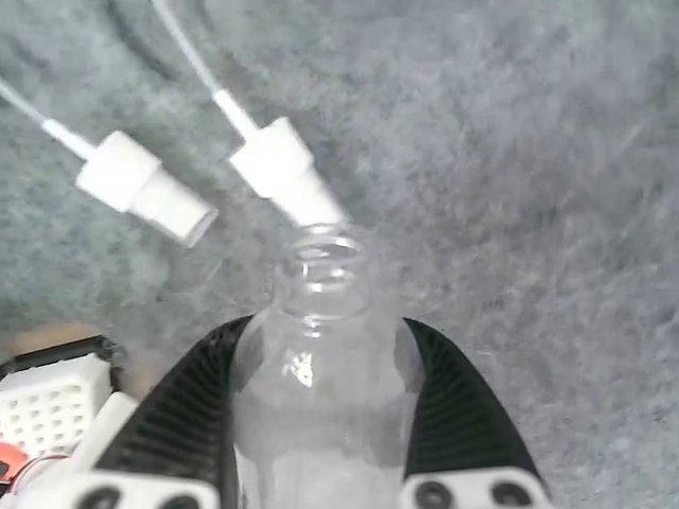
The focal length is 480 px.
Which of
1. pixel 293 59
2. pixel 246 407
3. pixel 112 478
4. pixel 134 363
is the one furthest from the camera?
pixel 134 363

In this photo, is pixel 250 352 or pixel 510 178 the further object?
pixel 510 178

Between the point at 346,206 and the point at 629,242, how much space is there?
108mm

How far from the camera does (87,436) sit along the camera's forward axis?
221mm

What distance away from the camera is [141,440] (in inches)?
3.34

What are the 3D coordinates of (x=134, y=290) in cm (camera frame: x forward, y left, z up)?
(20.1, 9.0, -1.4)

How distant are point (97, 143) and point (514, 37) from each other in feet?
0.48

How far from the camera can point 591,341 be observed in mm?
203

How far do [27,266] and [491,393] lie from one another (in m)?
0.19

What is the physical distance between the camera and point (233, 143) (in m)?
0.17

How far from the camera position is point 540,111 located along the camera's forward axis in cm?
16.2

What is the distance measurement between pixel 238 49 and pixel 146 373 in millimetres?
150

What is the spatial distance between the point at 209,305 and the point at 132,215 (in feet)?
0.16

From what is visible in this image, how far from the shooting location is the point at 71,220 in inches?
7.38

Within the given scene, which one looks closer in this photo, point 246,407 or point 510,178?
point 246,407

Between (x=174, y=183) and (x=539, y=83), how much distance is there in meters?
0.13

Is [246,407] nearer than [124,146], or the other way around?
[246,407]

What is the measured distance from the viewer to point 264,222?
184 mm

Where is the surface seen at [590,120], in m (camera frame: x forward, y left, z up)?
(0.162, -0.081, 0.046)

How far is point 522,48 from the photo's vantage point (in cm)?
15.3

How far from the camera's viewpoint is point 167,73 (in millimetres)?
161

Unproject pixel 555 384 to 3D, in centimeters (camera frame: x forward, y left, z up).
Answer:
(21.4, -9.2, -5.7)

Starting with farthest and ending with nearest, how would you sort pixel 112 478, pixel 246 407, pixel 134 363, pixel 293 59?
pixel 134 363
pixel 293 59
pixel 246 407
pixel 112 478
